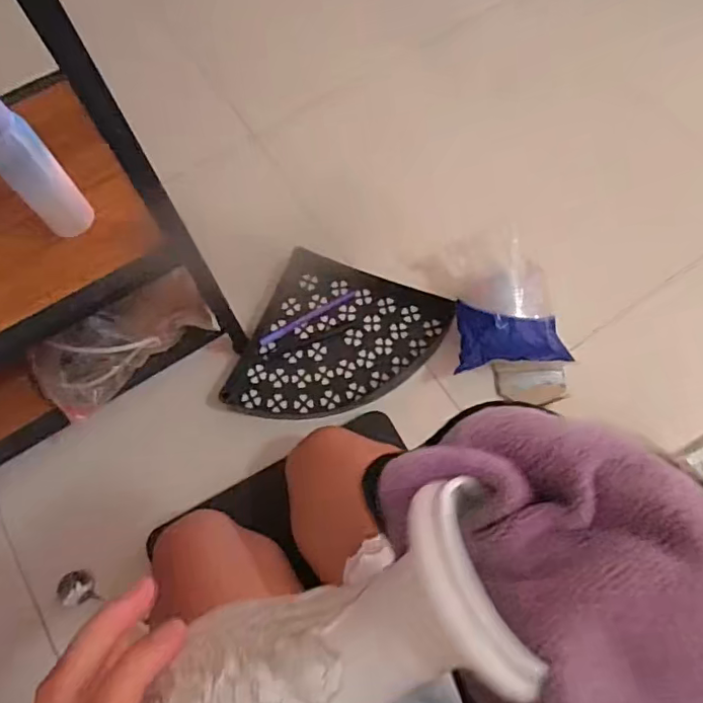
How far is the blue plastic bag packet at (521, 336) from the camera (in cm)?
73.6
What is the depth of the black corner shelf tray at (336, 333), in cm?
81.6
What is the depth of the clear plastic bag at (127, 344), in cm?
66.0
